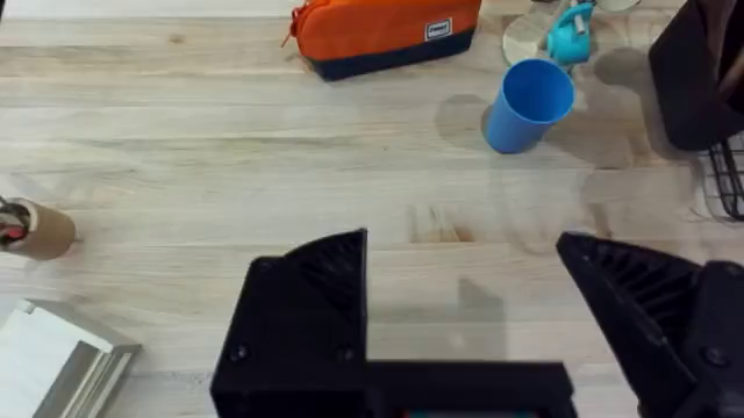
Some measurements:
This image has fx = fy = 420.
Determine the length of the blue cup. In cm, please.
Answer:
~11.6cm
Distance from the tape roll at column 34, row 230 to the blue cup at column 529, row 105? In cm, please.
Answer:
~57.2cm
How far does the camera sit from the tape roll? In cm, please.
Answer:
~45.6cm
